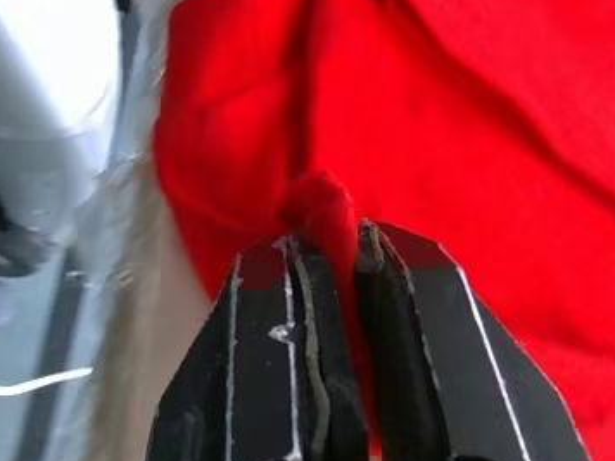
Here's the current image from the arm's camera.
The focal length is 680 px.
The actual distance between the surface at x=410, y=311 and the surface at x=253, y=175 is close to 6 centimetres.
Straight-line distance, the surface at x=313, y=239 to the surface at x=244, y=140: 4 centimetres.
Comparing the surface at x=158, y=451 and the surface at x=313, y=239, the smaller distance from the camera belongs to the surface at x=158, y=451.
